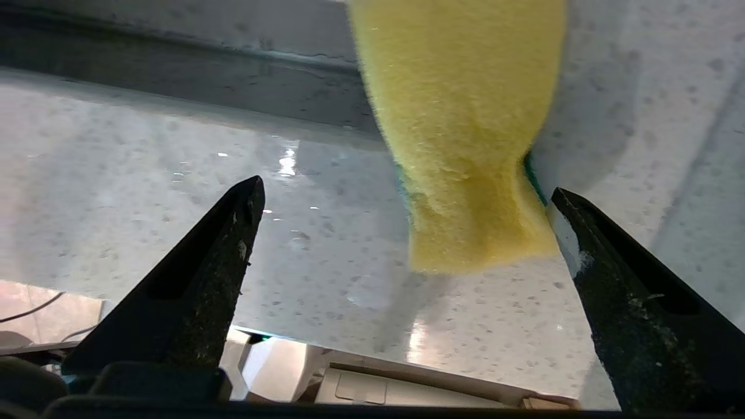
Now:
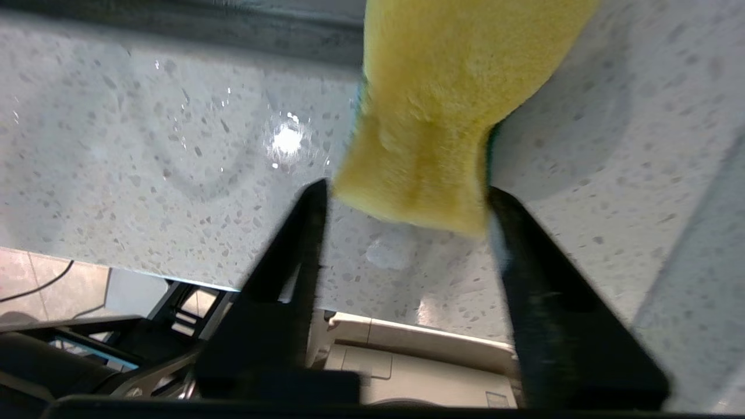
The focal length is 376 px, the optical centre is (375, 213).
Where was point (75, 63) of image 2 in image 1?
[90, 122]
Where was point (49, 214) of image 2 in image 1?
[57, 253]
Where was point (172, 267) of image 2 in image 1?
hidden
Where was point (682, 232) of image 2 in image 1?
hidden
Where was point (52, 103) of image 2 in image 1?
[66, 155]
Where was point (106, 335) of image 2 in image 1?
hidden
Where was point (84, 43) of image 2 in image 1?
[98, 105]
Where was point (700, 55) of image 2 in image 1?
[636, 128]
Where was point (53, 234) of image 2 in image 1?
[59, 270]
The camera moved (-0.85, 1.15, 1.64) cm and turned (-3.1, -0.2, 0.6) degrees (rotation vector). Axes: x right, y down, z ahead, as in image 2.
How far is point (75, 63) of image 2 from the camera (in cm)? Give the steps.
In image 1: (90, 122)
Lens distortion: small
With the camera's turn undone = (90, 122) rotated by (3.1, 0.2, -0.6) degrees = (87, 103)
Disparity in y = 103 - 63 = 40 px
Pixels from centre = 103 - 213 = -110 px
Depth = (focal length * move down - pixels from centre * move ahead) / disparity = (376 * 1.15 - (-110) * 1.64) / 40 = (432.4 - (-180.4)) / 40 = 612.8 / 40 = 15.3 cm
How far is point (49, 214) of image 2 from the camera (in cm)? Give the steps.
In image 1: (57, 253)
Lens distortion: small
With the camera's turn undone = (57, 253) rotated by (3.1, 0.2, -0.6) degrees = (61, 236)
Disparity in y = 236 - 214 = 22 px
Pixels from centre = 236 - 213 = 23 px
Depth = (focal length * move down - pixels from centre * move ahead) / disparity = (376 * 1.15 - 23 * 1.64) / 22 = (432.4 - 37.72) / 22 = 394.68 / 22 = 17.9 cm
